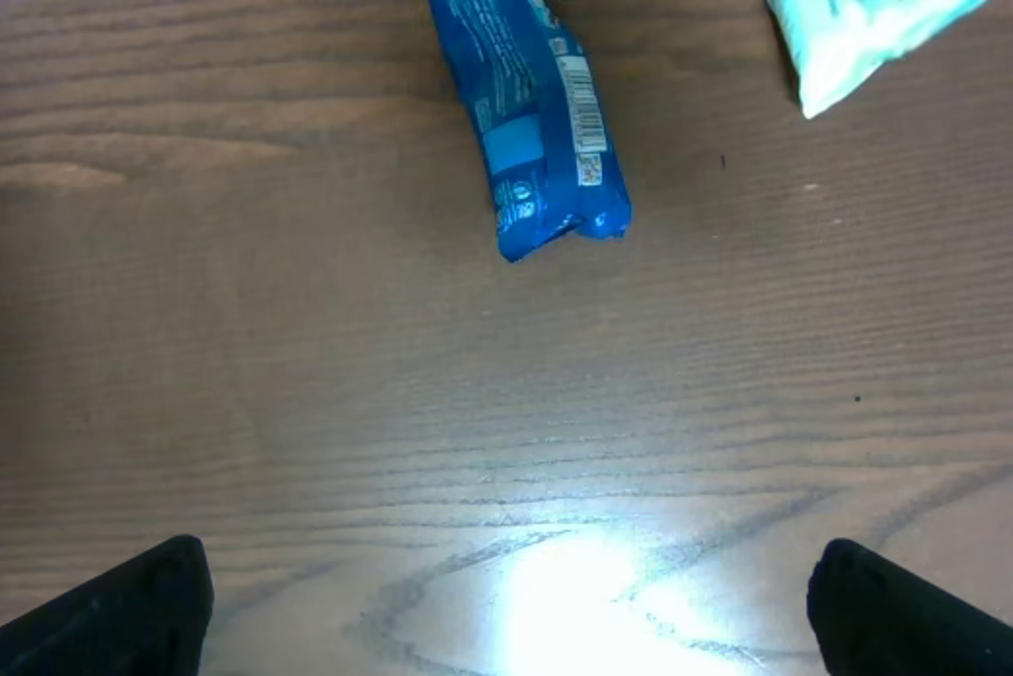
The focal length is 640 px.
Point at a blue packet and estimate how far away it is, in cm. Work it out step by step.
Location: (515, 57)
Edges: (476, 132), (596, 98)
Size in the image = sqrt((596 - 476)**2 + (132 - 98)**2) = 125 px
Actual size ~ 4.6 cm
Distance from the camera = focal length * actual size / size in the image = 640 * 4.6 / 125 = 23.6 cm
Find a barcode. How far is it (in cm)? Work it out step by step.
Location: (575, 76)
Edges: (574, 56), (592, 152)
Size in the image = sqrt((592 - 574)**2 + (152 - 56)**2) = 98 px
Actual size ~ 3.6 cm
Distance from the camera = focal length * actual size / size in the image = 640 * 3.6 / 98 = 23.5 cm
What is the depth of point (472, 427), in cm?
27.6
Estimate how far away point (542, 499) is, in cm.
27.7
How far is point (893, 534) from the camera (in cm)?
27.0
